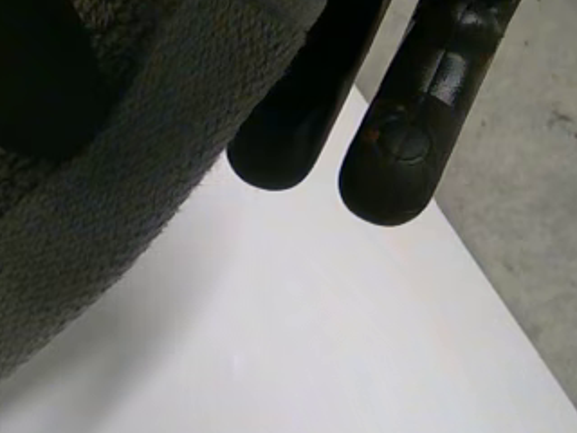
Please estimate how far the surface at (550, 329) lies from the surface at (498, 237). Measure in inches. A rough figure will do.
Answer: The distance is about 3 in.
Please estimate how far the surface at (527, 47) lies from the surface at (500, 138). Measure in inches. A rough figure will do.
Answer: The distance is about 3 in.
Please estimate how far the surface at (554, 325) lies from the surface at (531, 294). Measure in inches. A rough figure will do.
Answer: The distance is about 1 in.
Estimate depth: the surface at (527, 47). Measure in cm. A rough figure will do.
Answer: About 54 cm.
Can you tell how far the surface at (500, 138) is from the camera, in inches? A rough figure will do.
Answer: I'd say 22 in.
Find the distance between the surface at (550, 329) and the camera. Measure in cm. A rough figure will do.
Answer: The surface at (550, 329) sits about 59 cm away.
